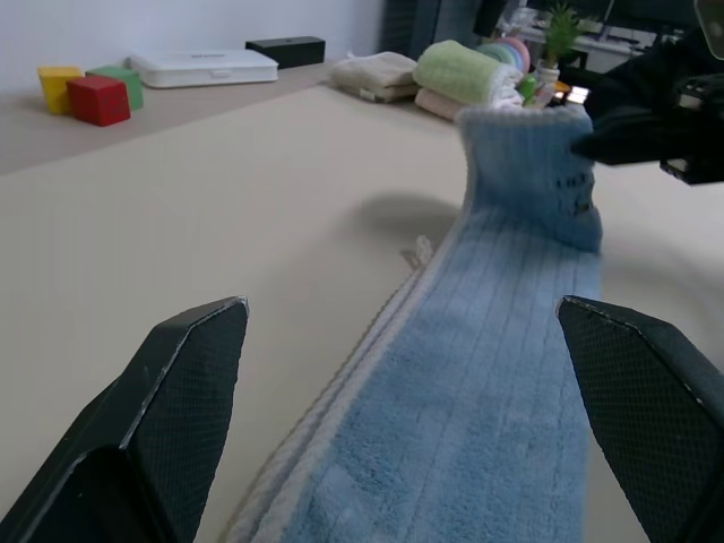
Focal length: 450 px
Q1. At what distance from the camera does point 646,147 appear, in meters?
A1. I'd estimate 0.280 meters.

Q2. Say which is nearer to the lens: point 181,72 or point 470,334.
A2. Looks like point 470,334.

Q3. Compute the depth of point 117,114 in camera coordinates. (Unit: meters)
A3. Looks like 0.467 meters.

Q4. distance from camera to point 390,414, in meters?
A4. I'd say 0.198 meters.

Q5. which one closer to camera, point 143,129 or point 646,401?
A5. Point 646,401, it seems.

